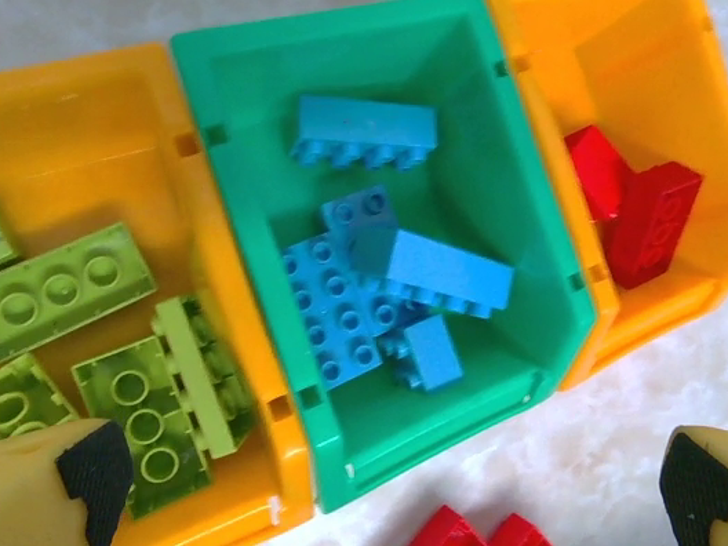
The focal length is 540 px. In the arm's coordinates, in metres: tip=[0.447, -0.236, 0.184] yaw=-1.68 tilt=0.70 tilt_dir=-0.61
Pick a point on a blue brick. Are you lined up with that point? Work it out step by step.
Blue brick: at (345, 131)
Going straight down, the gripper lands at: (292, 396)
Offset right in the image ≈ 0.029 m
Offset up in the image ≈ 0.106 m
Image right, in the arm's axes = (cos(yaw), sin(yaw)) = (cos(-1.68), sin(-1.68)) = (-0.109, -0.994)
Image up, in the arm's axes = (-sin(yaw), cos(yaw)) = (0.994, -0.109)
Move = offset right * image right + offset up * image up = 0.029 * (-0.109, -0.994) + 0.106 * (0.994, -0.109) = (0.102, -0.040) m
Goal = tip + move = (0.447, -0.236) + (0.102, -0.040) = (0.549, -0.276) m
Length of the move = sqrt(0.102^2 + (-0.040)^2) = 0.110 m
Lined up (within 0.02 m)? 0.110 >= 0.02, so no
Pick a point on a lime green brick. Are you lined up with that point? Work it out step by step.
Lime green brick: at (44, 297)
Going straight down, the gripper lands at: (292, 396)
Offset right in the image ≈ -0.084 m
Offset up in the image ≈ 0.033 m
Image right, in the arm's axes = (cos(yaw), sin(yaw)) = (cos(-1.68), sin(-1.68)) = (-0.109, -0.994)
Image up, in the arm's axes = (-sin(yaw), cos(yaw)) = (0.994, -0.109)
Move = offset right * image right + offset up * image up = -0.084 * (-0.109, -0.994) + 0.033 * (0.994, -0.109) = (0.042, 0.080) m
Goal = tip + move = (0.447, -0.236) + (0.042, 0.080) = (0.489, -0.156) m
Length of the move = sqrt(0.042^2 + 0.080^2) = 0.090 m
Lined up (within 0.02 m)? 0.090 >= 0.02, so no
